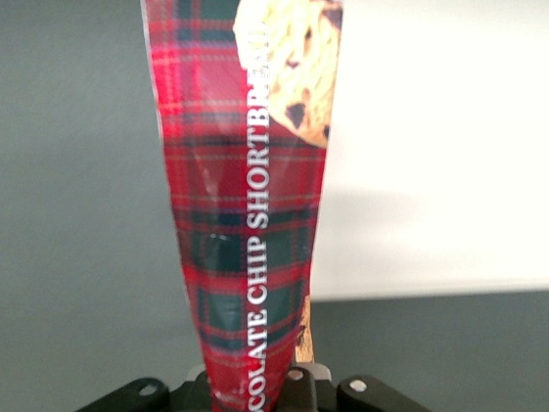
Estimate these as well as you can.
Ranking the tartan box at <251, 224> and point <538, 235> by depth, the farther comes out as point <538, 235>.
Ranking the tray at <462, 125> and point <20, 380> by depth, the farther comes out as point <20, 380>.
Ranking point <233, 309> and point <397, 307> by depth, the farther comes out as point <397, 307>.
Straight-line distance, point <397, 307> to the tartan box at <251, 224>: 0.288 metres.
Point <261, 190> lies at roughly 0.075 metres from the camera.
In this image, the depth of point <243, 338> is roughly 0.081 metres.
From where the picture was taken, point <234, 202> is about 0.074 metres away.
